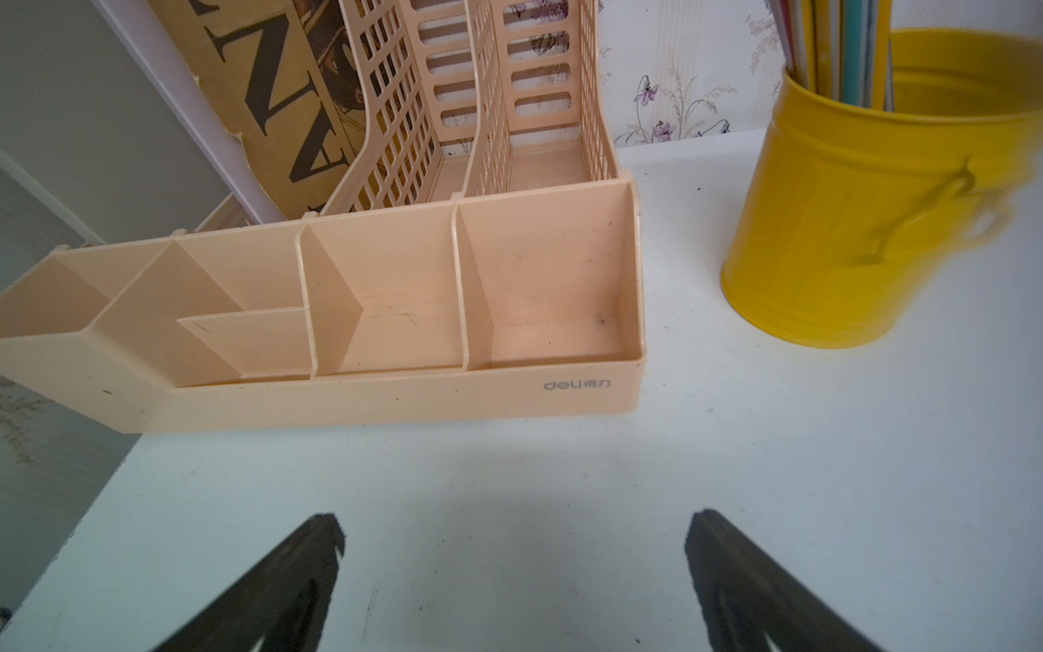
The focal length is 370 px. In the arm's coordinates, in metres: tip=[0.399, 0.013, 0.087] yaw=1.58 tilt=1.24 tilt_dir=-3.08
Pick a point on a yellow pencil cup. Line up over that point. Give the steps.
Yellow pencil cup: pixel (874, 188)
Spot straight below the gripper: (545, 590)
Offset right in the picture ≈ 0.145 m
Offset up in the picture ≈ 0.104 m
Picture right, in the arm's axes = (cos(yaw), sin(yaw)) = (cos(1.58), sin(1.58)) = (-0.009, 1.000)
Picture up, in the arm's axes = (-sin(yaw), cos(yaw)) = (-1.000, -0.009)
Move = offset right · picture right + offset up · picture up = 0.145 · (-0.009, 1.000) + 0.104 · (-1.000, -0.009) = (-0.105, 0.144) m
Target = tip + move = (0.399, 0.013) + (-0.105, 0.144) = (0.294, 0.157) m
Length of the move = √((-0.105)² + 0.144²) = 0.178 m
Already lined up (within 0.02 m)? 0.178 ≥ 0.02, so no
